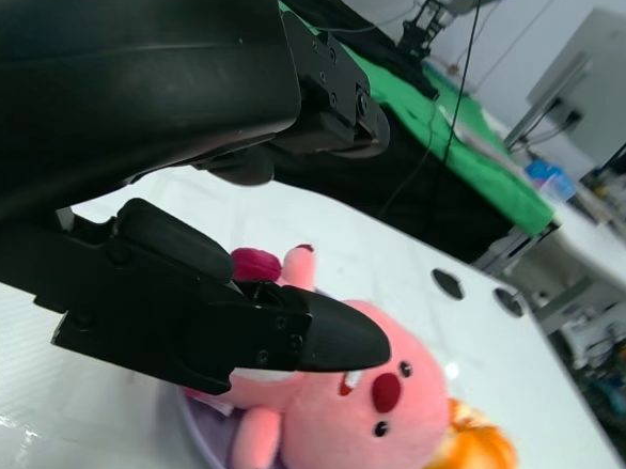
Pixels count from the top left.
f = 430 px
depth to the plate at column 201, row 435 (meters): 0.250
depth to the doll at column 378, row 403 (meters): 0.242
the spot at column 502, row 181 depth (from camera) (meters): 0.909
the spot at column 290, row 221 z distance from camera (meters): 0.513
